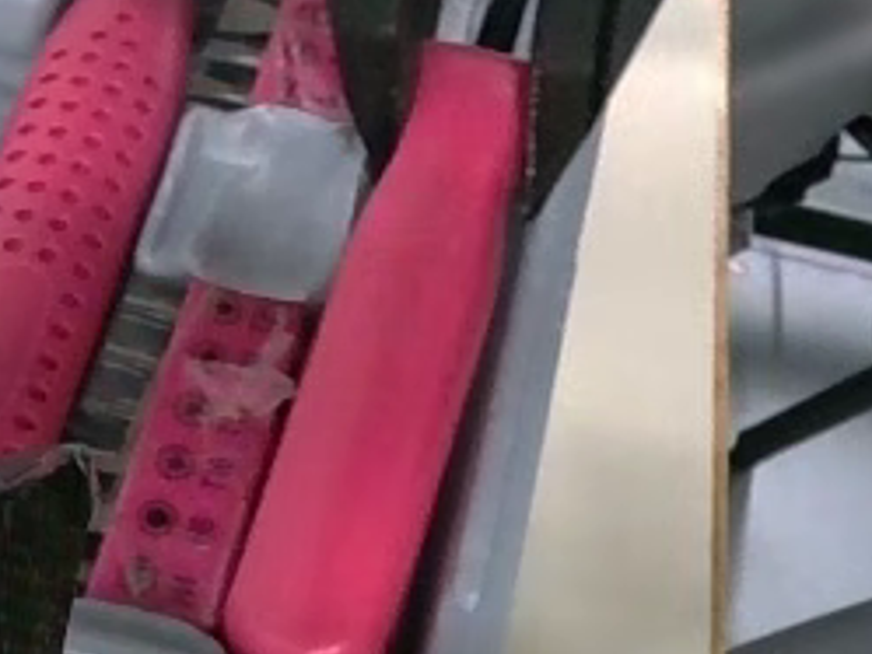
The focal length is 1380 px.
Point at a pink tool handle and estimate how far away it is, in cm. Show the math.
Pixel: (341, 526)
Edges: (312, 344), (465, 395)
Span in pixels = √((465 - 312)² + (395 - 344)²) = 161 px
Physical span ≈ 2.0 cm
Depth = focal length · physical span / span in pixels = 1380 · 2.0 / 161 = 17.1 cm
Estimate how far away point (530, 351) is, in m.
0.189
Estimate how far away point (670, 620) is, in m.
0.193
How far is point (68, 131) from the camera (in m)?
0.188
